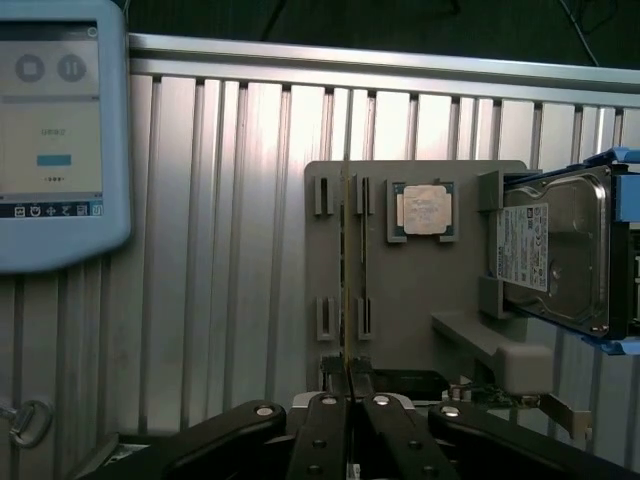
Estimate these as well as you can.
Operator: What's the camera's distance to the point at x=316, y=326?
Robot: That's 0.37 m.
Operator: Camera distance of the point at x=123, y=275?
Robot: 0.36 m from the camera.
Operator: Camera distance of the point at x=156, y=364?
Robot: Estimated at 0.37 m.
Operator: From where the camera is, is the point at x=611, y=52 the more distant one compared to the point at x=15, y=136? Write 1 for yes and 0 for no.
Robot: 1
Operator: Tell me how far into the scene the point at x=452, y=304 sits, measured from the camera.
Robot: Around 0.37 m.
